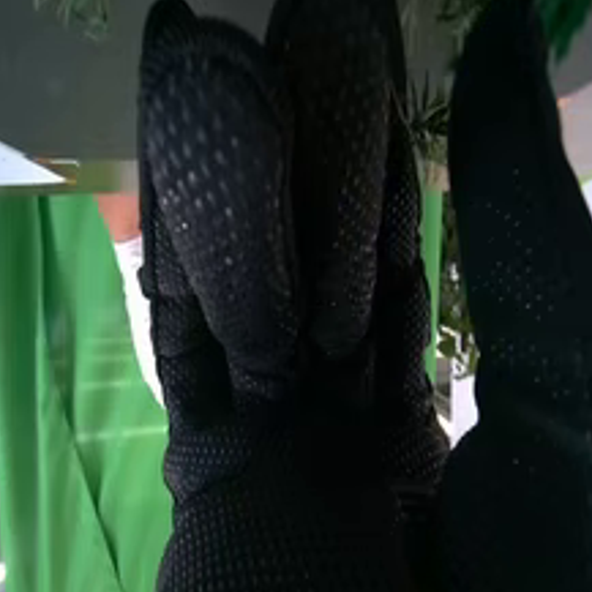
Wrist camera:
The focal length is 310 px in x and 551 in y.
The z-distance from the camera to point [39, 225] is 4.1ft.
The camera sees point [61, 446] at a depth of 4.3ft.
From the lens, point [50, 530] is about 4.4ft away.
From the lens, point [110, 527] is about 4.4ft away.
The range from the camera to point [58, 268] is 4.1ft.
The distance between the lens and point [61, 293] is 4.2ft.
